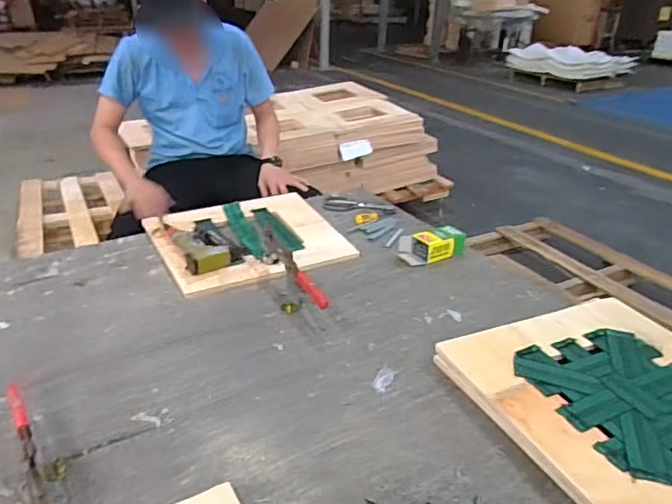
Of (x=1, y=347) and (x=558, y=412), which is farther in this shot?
(x=1, y=347)

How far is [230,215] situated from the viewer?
1.432 metres

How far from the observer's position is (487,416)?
2.628 feet

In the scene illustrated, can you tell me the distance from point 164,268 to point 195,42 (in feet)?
2.501

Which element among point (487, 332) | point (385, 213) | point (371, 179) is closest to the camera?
point (487, 332)

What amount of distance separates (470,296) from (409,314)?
0.148 metres

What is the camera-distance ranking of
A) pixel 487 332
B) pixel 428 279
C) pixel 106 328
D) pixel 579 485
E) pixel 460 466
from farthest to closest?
pixel 428 279
pixel 106 328
pixel 487 332
pixel 460 466
pixel 579 485

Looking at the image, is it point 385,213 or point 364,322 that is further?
point 385,213

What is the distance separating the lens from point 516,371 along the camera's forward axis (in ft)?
2.739

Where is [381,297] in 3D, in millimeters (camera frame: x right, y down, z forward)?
(97, 97, 1123)

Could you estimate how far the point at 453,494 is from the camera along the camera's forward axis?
698 mm

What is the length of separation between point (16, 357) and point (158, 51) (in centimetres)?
100.7

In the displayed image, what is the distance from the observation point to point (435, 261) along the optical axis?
123.6 centimetres

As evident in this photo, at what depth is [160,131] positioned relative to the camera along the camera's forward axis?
5.596 ft

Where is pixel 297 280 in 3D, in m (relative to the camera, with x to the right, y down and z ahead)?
(-0.073, 0.055, 1.021)

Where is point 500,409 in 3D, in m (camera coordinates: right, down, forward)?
(0.240, 0.230, 0.771)

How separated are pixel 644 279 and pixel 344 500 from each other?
185.1cm

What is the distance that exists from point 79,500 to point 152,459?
9.8 cm

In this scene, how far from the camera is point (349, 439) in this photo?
771 millimetres

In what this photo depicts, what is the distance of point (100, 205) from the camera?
2.619m

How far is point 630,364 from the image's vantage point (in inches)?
33.67

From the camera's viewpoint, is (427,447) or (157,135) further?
(157,135)

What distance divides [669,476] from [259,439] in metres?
0.534
